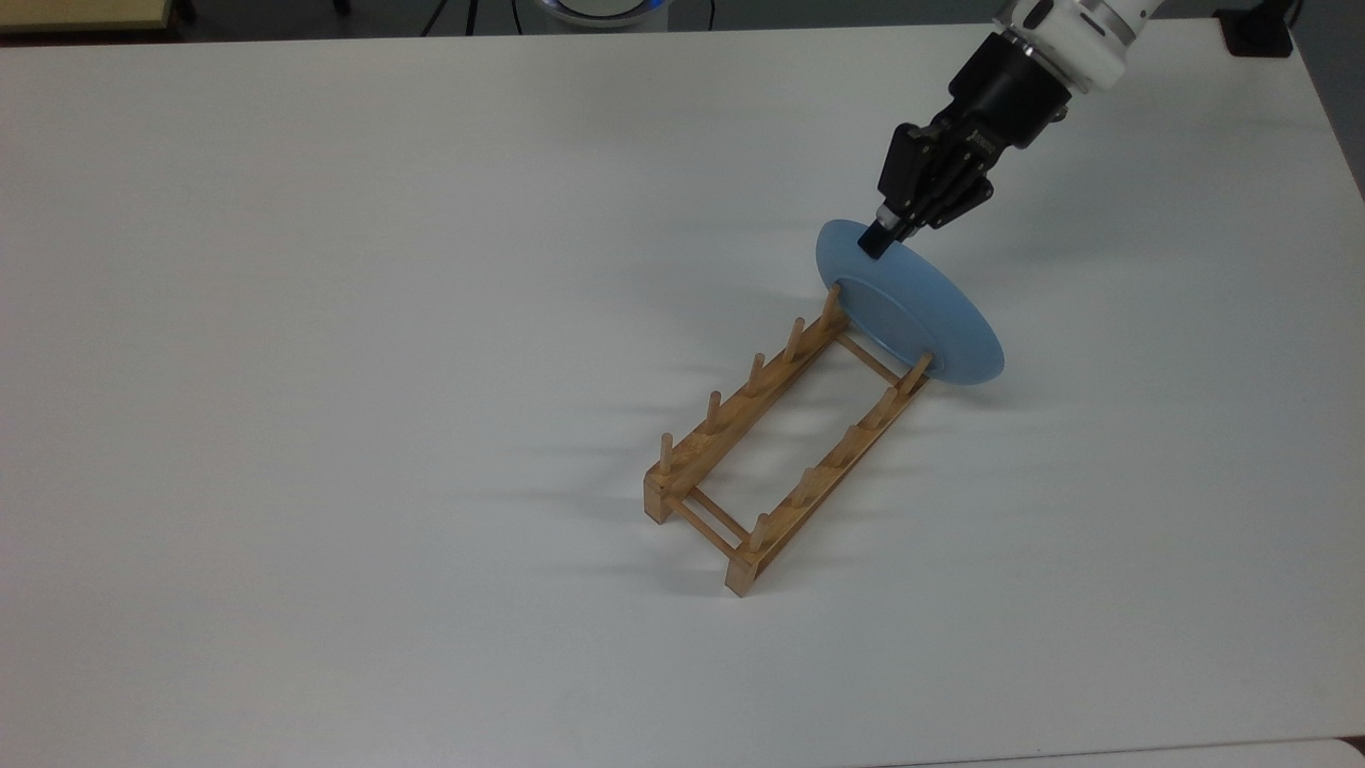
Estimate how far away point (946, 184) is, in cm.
71.2
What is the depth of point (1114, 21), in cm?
63.8
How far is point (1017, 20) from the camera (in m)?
0.65
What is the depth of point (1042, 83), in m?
0.66
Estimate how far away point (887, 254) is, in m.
0.75
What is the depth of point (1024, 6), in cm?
64.9
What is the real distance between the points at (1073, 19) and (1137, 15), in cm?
7.6
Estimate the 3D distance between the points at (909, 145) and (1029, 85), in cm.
9.0
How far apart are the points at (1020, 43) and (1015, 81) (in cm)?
3.0
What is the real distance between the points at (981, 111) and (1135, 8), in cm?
11.5
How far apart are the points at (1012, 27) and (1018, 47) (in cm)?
1.6
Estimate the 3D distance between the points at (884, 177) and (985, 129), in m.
0.08
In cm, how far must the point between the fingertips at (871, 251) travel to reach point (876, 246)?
1.4
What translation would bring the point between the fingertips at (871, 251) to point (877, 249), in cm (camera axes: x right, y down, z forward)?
0.1, 0.0, -1.4
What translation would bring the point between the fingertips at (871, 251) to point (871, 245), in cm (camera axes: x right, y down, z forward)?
-0.3, -0.2, -1.8
